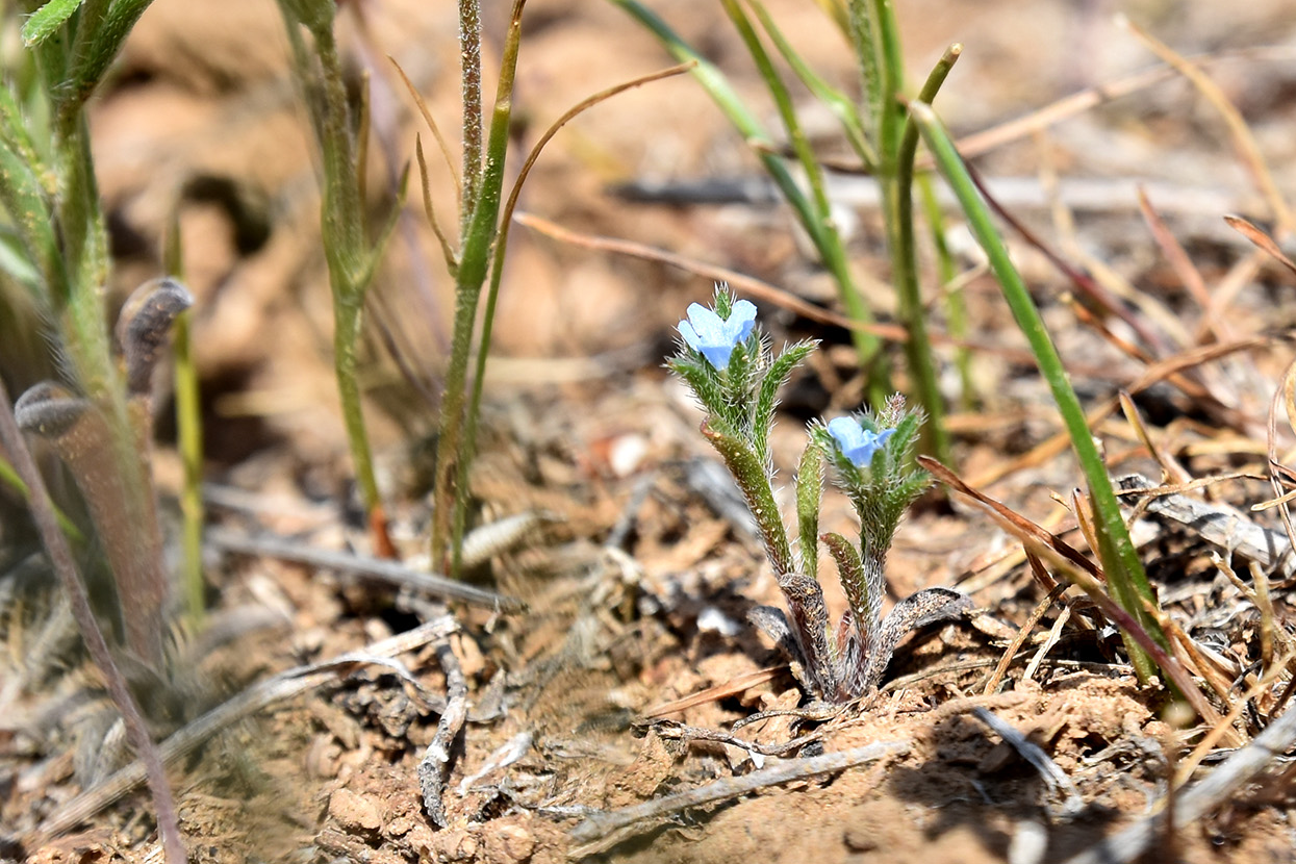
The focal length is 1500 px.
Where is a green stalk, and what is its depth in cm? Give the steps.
Location: (1064, 396)
Opposite edges: (920, 102), (1155, 670)
Apparent size = sqrt((1155 - 920)^2 + (670 - 102)^2) = 615 px
True size ≈ 3.3 cm
Depth = focal length * true size / apparent size = 1500 * 3.3 / 615 = 8.0 cm
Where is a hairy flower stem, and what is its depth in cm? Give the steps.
Location: (345, 259)
Opposite edges: (327, 28), (375, 522)
Apparent size = sqrt((375 - 327)^2 + (522 - 28)^2) = 496 px
True size ≈ 3.1 cm
Depth = focal length * true size / apparent size = 1500 * 3.1 / 496 = 9.4 cm
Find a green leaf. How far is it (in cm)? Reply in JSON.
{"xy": [753, 491], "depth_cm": 8.1}
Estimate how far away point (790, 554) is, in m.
0.084
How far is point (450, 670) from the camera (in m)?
0.094
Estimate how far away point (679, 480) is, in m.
0.113
